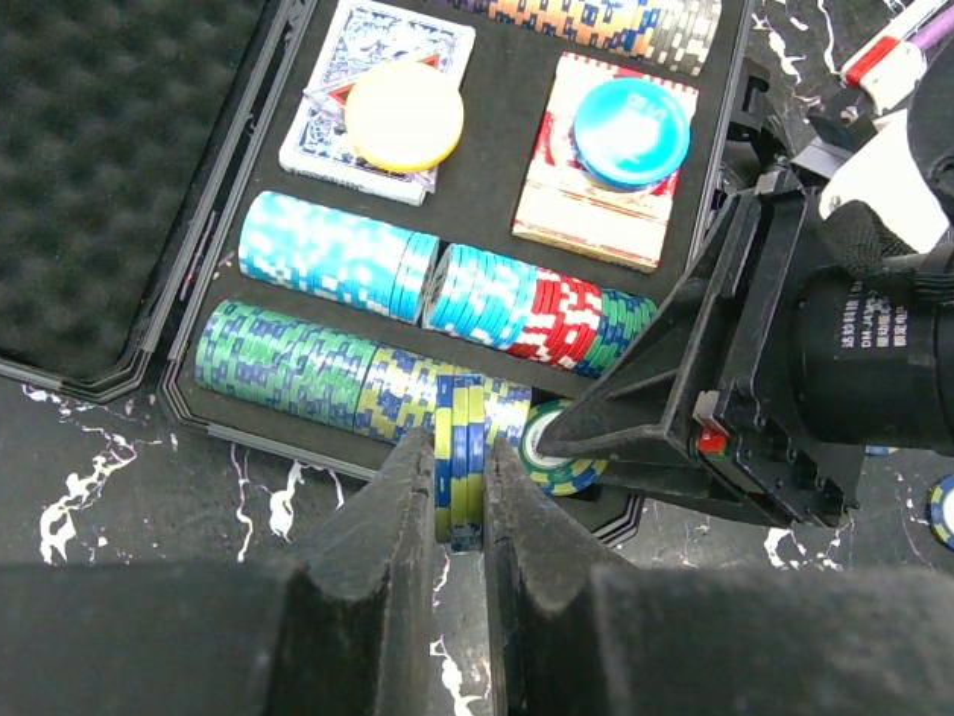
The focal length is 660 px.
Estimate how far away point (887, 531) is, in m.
0.325
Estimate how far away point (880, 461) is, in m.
0.332
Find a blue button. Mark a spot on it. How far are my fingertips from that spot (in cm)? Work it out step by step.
Where the fingertips would meet: pixel (459, 449), depth ≈ 14.9 cm
Blue button: pixel (631, 136), depth ≈ 27.6 cm
Ahead = object depth - fingertip depth = 27.6 - 14.9 = 12.7 cm
Right of the fingertips ≈ 7.0 cm
Down from the fingertips ≈ -11.7 cm
Distance = √(ahead² + right² + down²) = √(12.7² + 7.0² + (-11.7)²) = 18.6 cm
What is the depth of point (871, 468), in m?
0.331
